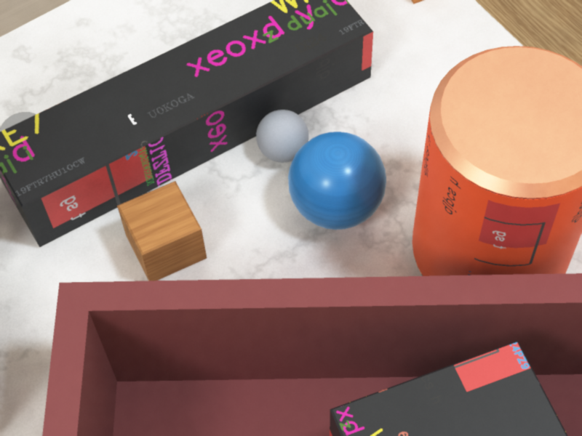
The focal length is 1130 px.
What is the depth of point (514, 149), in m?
0.436
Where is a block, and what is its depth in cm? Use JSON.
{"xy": [163, 231], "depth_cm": 51.5}
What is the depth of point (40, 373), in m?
0.512
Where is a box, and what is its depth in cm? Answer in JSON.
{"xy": [179, 110], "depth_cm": 53.8}
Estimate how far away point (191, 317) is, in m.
0.450
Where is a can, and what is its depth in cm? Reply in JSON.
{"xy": [502, 166], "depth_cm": 43.2}
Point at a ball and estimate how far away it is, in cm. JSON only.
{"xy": [337, 180], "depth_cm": 51.1}
